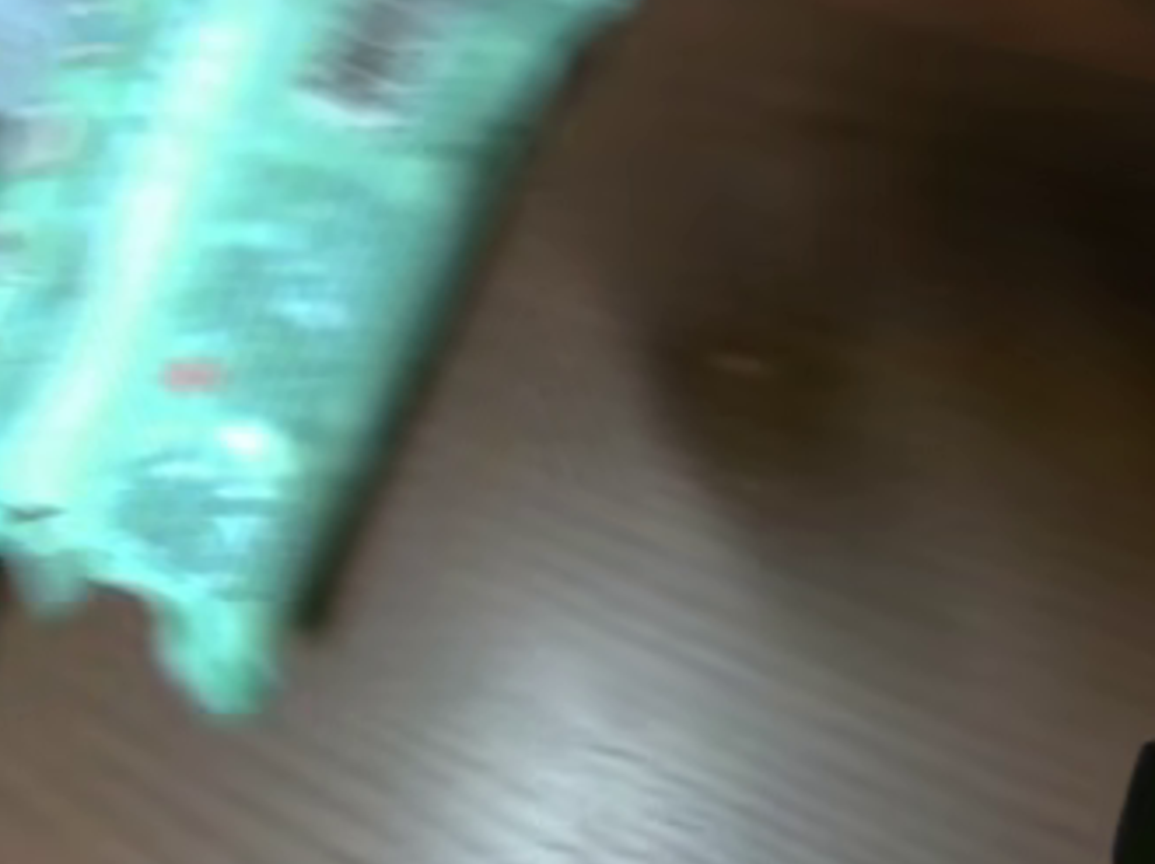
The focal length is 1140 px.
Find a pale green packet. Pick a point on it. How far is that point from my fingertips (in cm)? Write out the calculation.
Where the fingertips would meet: at (522, 859), depth ≈ 9.5 cm
Pale green packet: at (173, 355), depth ≈ 17.3 cm
Ahead = object depth - fingertip depth = 17.3 - 9.5 = 7.8 cm
Right of the fingertips ≈ -5.3 cm
Down from the fingertips ≈ -4.8 cm
Distance = √(ahead² + right² + down²) = √(7.8² + (-5.3)² + (-4.8)²) = 10.6 cm
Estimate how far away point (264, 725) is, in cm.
19.8
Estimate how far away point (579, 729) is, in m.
0.178
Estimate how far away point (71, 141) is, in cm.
17.8
